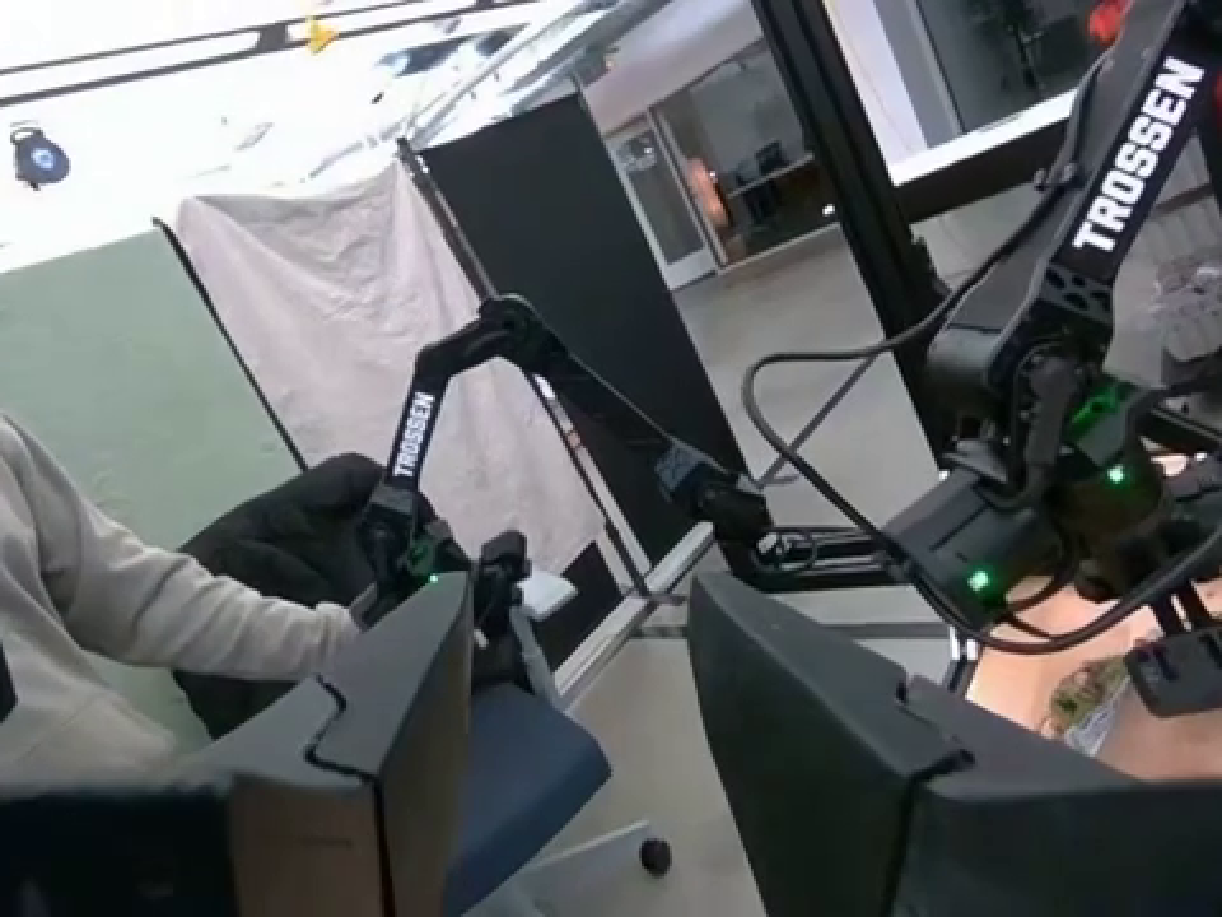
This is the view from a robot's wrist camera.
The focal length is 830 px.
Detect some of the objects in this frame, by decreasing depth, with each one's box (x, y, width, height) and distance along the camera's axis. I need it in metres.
1. black fabric panel: [423, 97, 323, 466], 2.939 m
2. black fabric panel: [535, 545, 89, 125], 2.764 m
3. round black light: [10, 125, 61, 63], 2.410 m
4. white fabric backdrop: [176, 163, 427, 408], 2.380 m
5. black jacket: [176, 453, 208, 286], 1.611 m
6. blue office chair: [176, 456, 494, 461], 1.437 m

